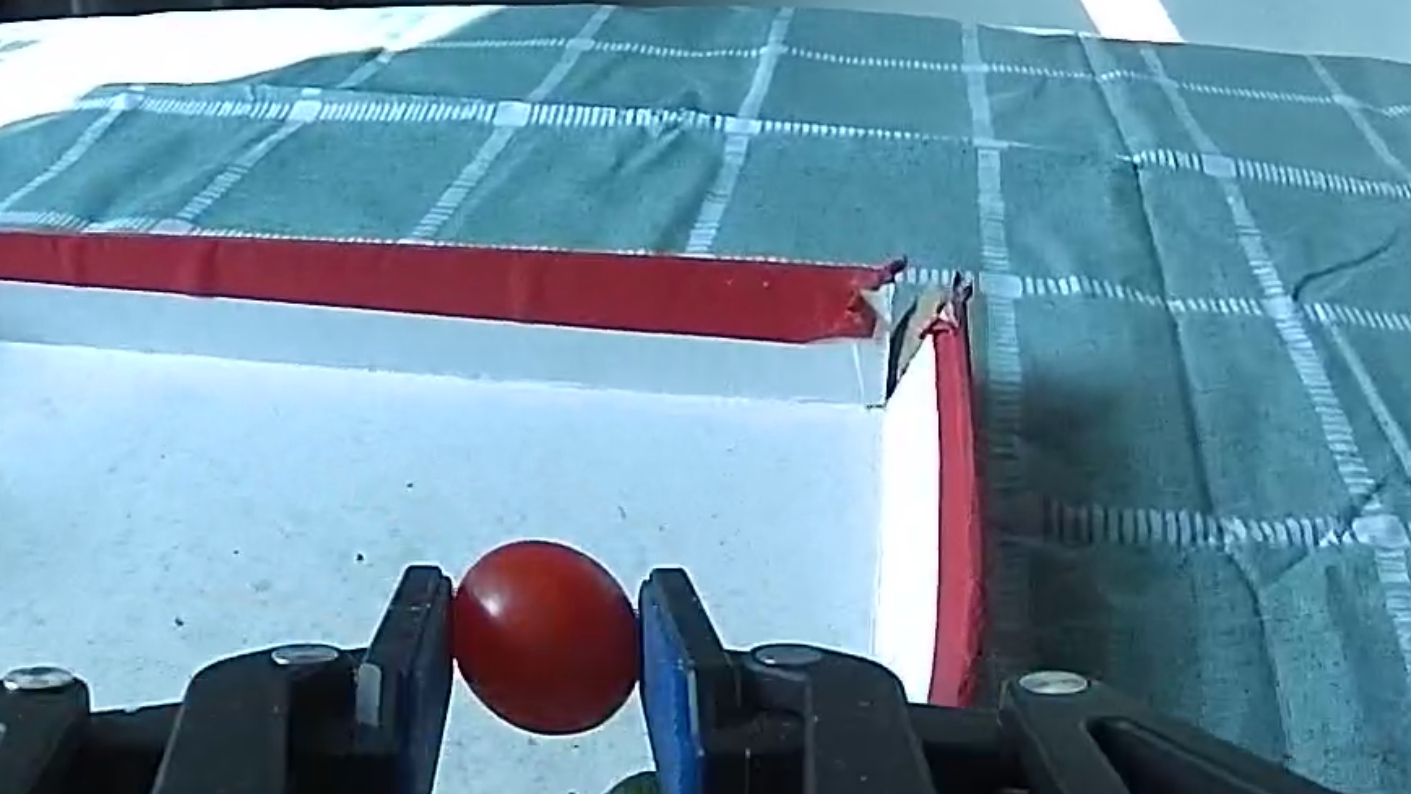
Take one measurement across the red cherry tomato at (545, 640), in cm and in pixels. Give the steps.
Real size: about 2.2 cm
Edge pixels: (545, 541), (545, 734)
Size in pixels = 734 - 541 = 193 px
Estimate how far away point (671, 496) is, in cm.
26.1
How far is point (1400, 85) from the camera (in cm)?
47.0
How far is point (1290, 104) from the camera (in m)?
0.450
